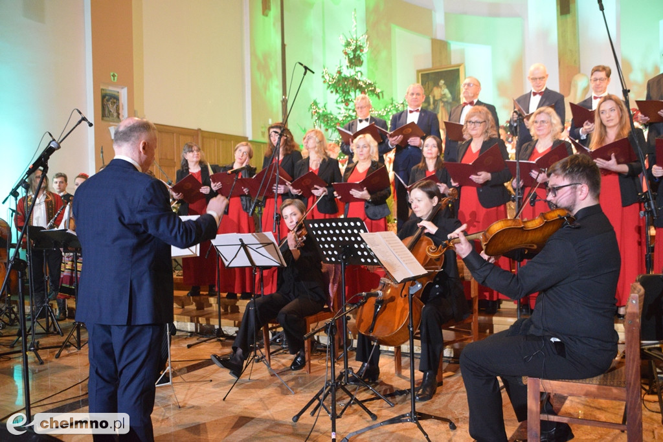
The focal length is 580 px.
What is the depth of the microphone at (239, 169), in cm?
607.8
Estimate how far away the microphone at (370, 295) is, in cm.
311.8
